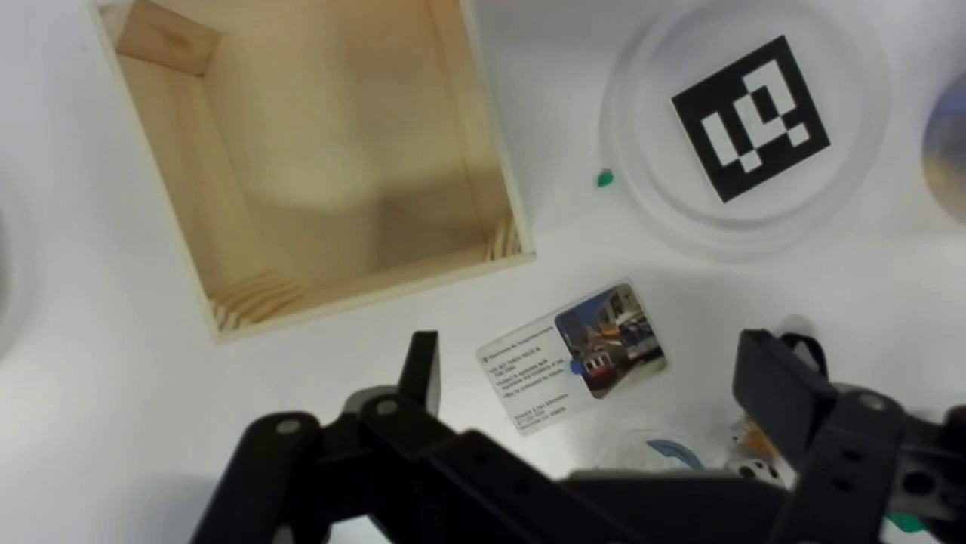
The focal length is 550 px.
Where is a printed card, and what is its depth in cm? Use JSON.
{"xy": [528, 386], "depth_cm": 28.1}
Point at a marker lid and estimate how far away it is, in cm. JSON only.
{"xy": [650, 143], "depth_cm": 25.5}
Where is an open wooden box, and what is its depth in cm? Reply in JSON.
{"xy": [377, 289], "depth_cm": 21.1}
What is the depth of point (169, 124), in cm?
22.4
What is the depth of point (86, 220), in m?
0.267
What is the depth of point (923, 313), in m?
0.266
